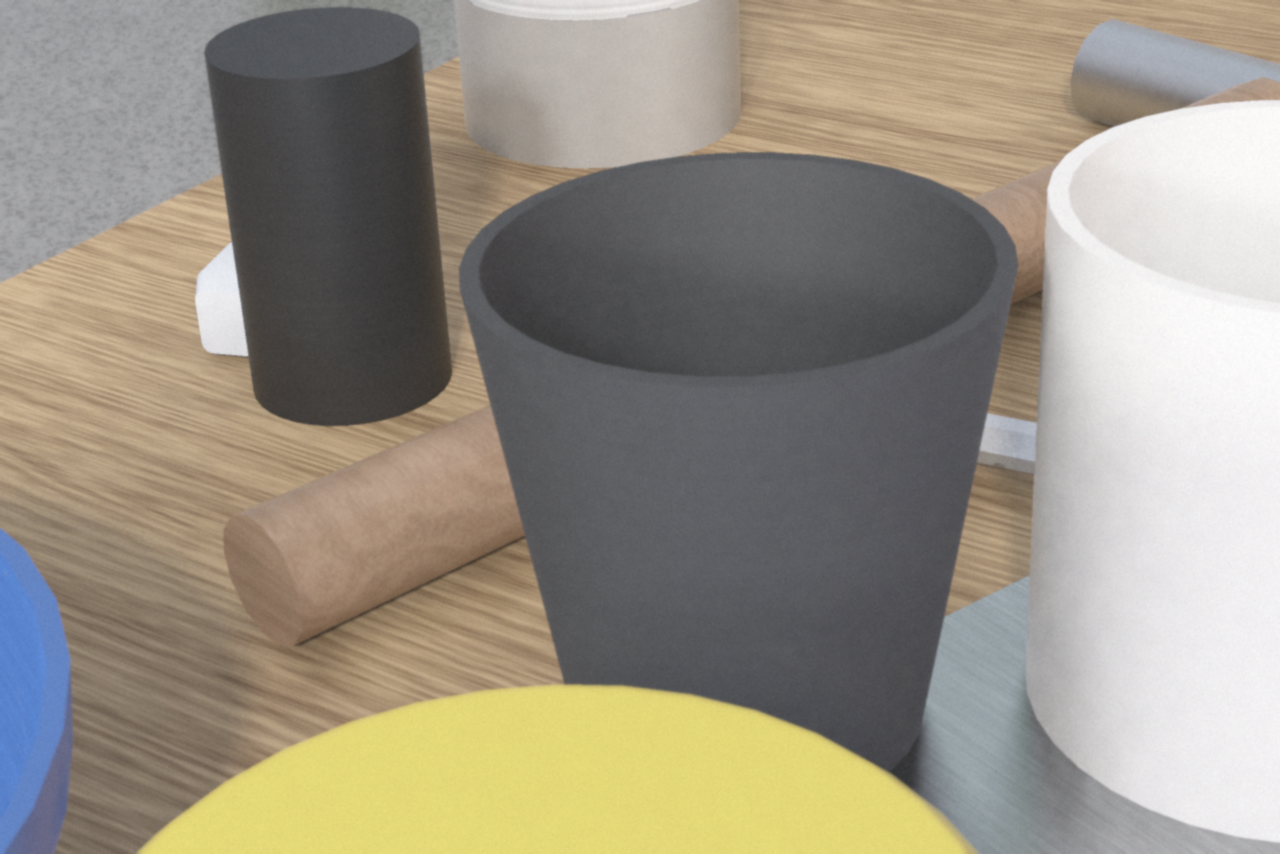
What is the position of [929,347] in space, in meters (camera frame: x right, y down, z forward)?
(0.039, -0.011, 0.300)

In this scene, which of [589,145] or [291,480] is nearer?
[291,480]

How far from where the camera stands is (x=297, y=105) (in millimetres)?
429

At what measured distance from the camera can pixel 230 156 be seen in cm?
44.3

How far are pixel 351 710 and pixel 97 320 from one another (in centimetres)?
17.3

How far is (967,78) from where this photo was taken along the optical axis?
62.6 centimetres

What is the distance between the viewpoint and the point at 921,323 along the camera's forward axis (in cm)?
35.4

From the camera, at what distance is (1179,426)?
12.09 inches

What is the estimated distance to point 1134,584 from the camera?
0.324 metres

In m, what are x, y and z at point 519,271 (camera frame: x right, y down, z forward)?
(-0.019, -0.024, 0.346)

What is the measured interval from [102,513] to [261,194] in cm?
7.0

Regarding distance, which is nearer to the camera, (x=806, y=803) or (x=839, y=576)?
(x=806, y=803)

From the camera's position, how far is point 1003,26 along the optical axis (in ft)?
2.174

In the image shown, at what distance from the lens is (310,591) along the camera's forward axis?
38.0 centimetres

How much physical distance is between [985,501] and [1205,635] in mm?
108

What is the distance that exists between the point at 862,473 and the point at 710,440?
0.075 feet
